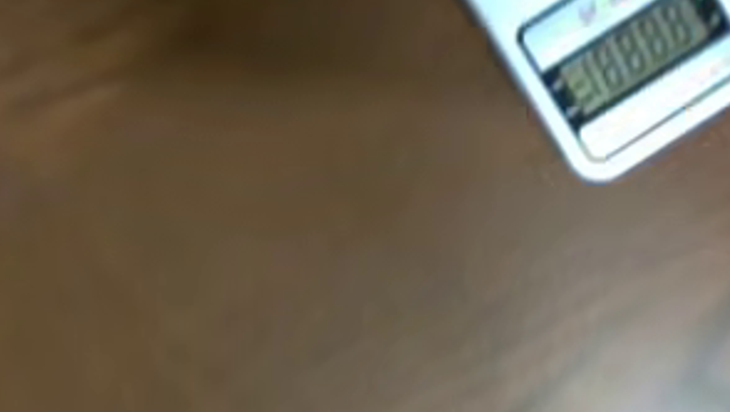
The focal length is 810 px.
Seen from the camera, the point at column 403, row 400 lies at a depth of 30.3 cm.
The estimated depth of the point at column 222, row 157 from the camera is 31.4 cm.
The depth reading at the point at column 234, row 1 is 31.4 cm.
